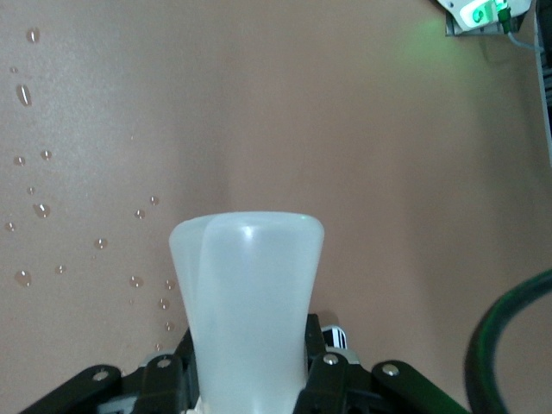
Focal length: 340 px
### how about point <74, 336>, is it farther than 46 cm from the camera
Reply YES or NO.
NO

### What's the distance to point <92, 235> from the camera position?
32.1 cm

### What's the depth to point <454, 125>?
49.5 cm

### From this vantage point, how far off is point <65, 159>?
31.3 cm

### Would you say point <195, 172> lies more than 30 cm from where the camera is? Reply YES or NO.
YES

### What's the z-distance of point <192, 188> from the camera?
35.5 cm

